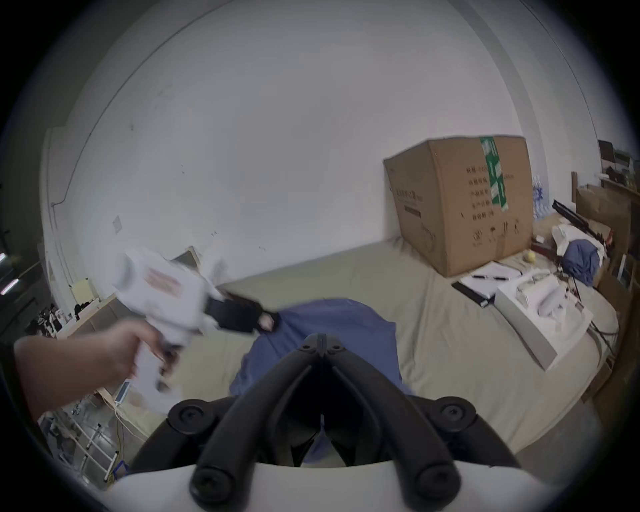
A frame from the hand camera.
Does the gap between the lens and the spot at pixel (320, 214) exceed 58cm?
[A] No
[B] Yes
B
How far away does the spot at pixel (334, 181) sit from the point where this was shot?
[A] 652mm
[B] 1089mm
B
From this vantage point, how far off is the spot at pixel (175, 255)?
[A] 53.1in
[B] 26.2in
A
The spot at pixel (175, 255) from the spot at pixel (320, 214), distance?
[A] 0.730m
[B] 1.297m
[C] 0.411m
B
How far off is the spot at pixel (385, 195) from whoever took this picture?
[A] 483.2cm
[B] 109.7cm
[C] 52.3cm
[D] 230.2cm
B
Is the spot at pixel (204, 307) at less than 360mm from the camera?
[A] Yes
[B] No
A
